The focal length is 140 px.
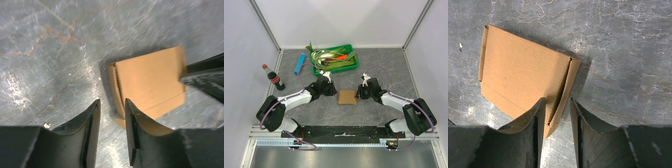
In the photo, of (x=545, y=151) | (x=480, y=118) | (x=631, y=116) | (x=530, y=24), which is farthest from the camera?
(x=480, y=118)

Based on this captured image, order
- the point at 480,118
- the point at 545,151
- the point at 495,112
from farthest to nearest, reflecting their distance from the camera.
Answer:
the point at 480,118
the point at 495,112
the point at 545,151

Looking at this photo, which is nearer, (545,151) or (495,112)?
(545,151)

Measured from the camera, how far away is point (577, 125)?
0.339ft

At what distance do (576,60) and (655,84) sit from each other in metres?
0.078

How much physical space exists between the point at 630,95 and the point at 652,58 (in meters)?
0.040

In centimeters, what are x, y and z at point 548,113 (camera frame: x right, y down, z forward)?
(-1.2, 3.3, 15.4)

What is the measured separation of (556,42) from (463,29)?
0.625 ft

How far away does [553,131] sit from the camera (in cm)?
17.5

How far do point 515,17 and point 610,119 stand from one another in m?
0.179

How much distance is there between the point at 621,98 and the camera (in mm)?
144

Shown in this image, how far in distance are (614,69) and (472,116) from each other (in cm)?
29.0

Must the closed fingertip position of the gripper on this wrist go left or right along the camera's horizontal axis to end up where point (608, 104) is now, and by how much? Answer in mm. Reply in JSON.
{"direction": "right", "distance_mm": 57}

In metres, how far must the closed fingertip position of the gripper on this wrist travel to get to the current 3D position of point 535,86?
0.029

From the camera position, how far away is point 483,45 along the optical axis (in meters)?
0.184

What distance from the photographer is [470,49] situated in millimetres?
244

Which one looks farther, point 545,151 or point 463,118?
point 463,118

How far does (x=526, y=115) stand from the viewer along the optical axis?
95 mm

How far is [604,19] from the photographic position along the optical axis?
0.449ft

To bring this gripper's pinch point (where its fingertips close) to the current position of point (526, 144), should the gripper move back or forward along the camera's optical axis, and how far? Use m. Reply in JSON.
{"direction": "back", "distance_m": 0.082}

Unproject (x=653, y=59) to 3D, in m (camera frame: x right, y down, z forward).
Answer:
(0.086, -0.023, 0.125)

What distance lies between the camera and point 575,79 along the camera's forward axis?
16.3 centimetres

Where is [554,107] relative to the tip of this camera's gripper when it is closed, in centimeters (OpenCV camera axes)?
(-0.3, 0.7, 0.1)

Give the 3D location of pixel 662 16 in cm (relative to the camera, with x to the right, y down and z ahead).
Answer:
(8.8, -5.8, 11.6)

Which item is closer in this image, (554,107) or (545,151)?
(554,107)

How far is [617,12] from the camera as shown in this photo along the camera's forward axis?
131mm

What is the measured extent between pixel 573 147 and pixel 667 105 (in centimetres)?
12.0
